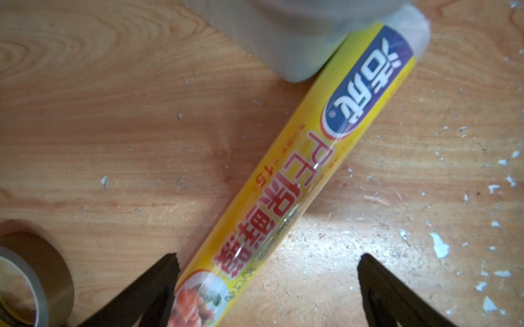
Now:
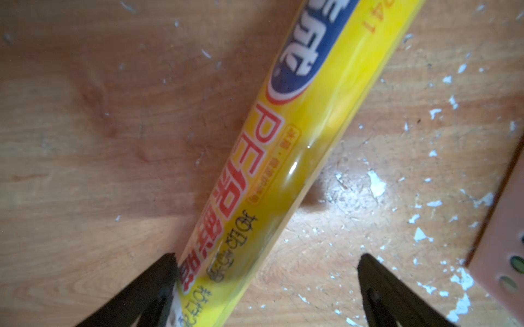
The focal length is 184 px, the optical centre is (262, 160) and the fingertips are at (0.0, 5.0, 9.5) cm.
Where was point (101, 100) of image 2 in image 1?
[225, 157]
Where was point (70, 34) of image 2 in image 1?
[217, 116]
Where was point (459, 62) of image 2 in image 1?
[512, 149]
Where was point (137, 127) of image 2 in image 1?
[244, 177]
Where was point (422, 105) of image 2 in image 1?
[480, 180]
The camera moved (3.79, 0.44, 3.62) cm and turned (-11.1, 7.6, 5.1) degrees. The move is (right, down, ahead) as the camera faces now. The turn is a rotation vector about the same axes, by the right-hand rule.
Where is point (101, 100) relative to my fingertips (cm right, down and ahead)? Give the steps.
Match in image 1: (225, 157)
Lens distortion: small
Without the rotation = (225, 157) rotated by (11.1, -7.6, -5.1) degrees = (196, 125)
Parallax in x = 196 − 101 = 95 px
Pixels from centre = 196 − 262 = -66 px
Depth = (focal length × move right − pixels from centre × move ahead) / parallax = (184 × 3.79 − (-66) × 3.62) / 95 = (697.36 − (-238.92)) / 95 = 936.28 / 95 = 9.9 cm
Right of the camera ≈ -8.7 cm
Down from the camera ≈ -3.0 cm
Offset = (right, down, depth) − fingertips = (-8.7, -3.0, 9.9) − (0.0, 5.0, 9.5) = (-8.7, -8.0, 0.4) cm
Would the fingertips close on that exact spot? no
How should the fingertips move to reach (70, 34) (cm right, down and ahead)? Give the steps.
Match in image 1: (217, 116)
Lens distortion: small
Without the rotation = (217, 116) rotated by (11.1, -7.6, -5.1) degrees = (180, 79)
Parallax in x = 180 − 70 = 110 px
Pixels from centre = 180 − 262 = -82 px
Depth = (focal length × move right − pixels from centre × move ahead) / parallax = (184 × 3.79 − (-82) × 3.62) / 110 = (697.36 − (-296.84)) / 110 = 994.2 / 110 = 9.0 cm
Right of the camera ≈ -9.5 cm
Down from the camera ≈ -5.8 cm
Offset = (right, down, depth) − fingertips = (-9.5, -5.8, 9.0) − (0.0, 5.0, 9.5) = (-9.5, -10.8, -0.5) cm
Would the fingertips close on that exact spot? no
